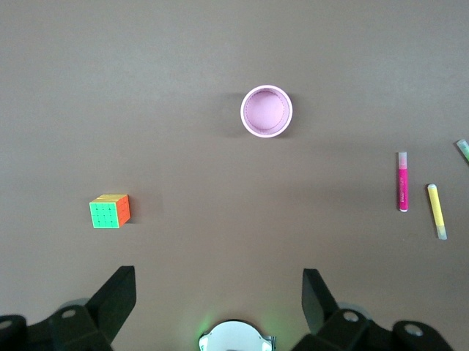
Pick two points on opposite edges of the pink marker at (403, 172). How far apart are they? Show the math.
Actual size ≈ 12.8 cm
Edge pixels: (403, 152), (403, 211)
Size in the image = 211 − 152 = 59 px
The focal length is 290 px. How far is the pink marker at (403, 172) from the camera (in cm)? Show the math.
Distance from the camera = focal length × actual size ÷ size in the image = 290 × 12.8 ÷ 59 = 62.9 cm
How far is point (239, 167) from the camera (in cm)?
62.2
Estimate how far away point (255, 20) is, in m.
0.546
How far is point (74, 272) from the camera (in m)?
0.722
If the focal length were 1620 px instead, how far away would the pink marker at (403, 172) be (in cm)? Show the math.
Distance from the camera = focal length × actual size ÷ size in the image = 1620 × 12.8 ÷ 59 = 351.5 cm
